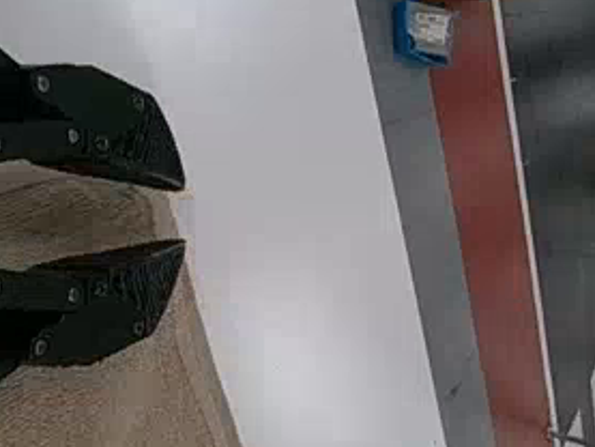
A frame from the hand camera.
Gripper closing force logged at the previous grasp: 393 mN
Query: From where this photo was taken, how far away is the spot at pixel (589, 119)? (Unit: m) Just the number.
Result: 3.94
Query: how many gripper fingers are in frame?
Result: Two
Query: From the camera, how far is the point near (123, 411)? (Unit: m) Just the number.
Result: 0.23
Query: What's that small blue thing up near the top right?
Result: It's a small blue open container with something whitish in it.
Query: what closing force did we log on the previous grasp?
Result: 393 mN
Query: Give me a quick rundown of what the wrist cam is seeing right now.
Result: Two black gripper jaws come in from the left, over a brown wood-look surface next to a wide white one. To the right are a grey strip, a red strip and a darker floor area, with a small blue container near the top. Nothing is visible between the jaws apart from the surface behind them.
